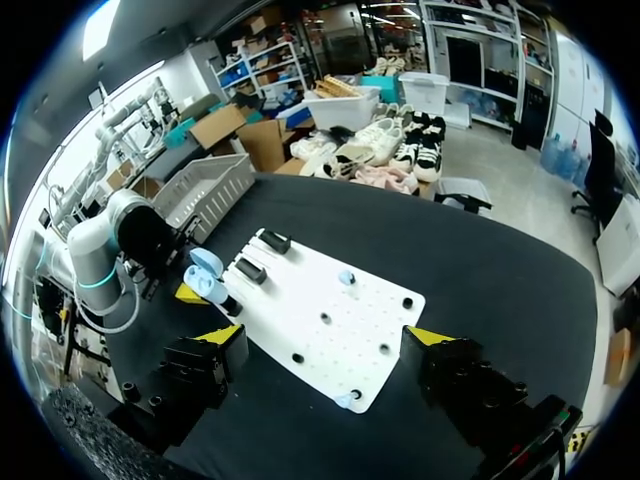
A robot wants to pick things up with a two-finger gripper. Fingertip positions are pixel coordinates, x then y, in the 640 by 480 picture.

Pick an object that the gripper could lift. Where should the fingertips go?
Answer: [[247, 285], [263, 264]]

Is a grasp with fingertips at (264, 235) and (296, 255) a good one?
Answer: Yes

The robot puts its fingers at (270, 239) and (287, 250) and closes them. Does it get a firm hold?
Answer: No

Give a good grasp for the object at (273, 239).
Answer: [[270, 255], [286, 235]]

